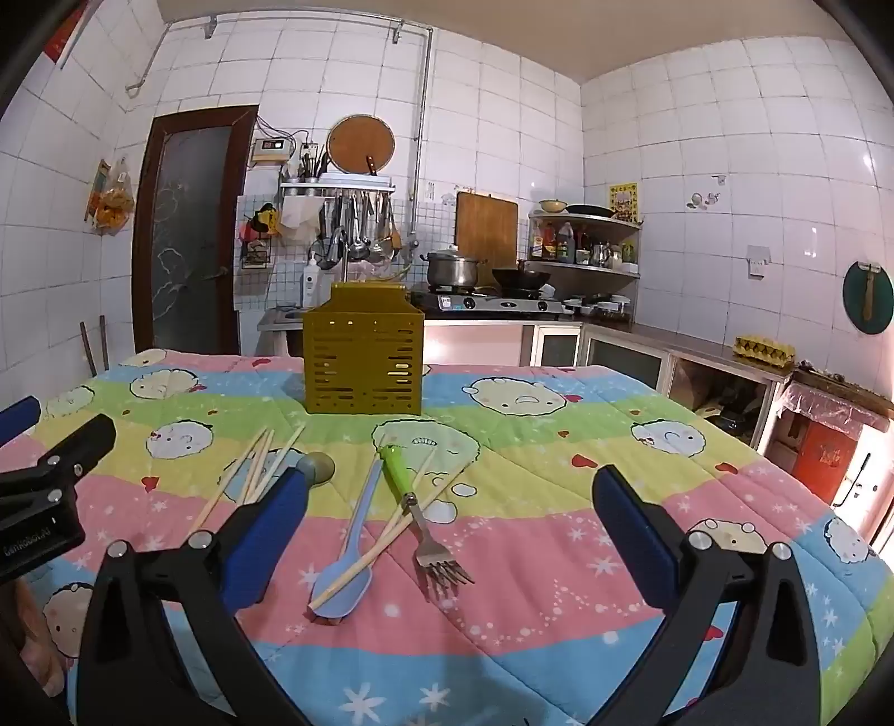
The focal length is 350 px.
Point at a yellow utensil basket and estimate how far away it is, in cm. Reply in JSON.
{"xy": [364, 336], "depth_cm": 41.0}
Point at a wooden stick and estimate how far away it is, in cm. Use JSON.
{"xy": [228, 477], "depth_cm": 25.1}
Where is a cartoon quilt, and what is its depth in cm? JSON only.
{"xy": [538, 641], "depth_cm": 13.6}
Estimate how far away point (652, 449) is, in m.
0.329
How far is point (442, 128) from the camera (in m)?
1.697
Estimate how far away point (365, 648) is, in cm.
12.8
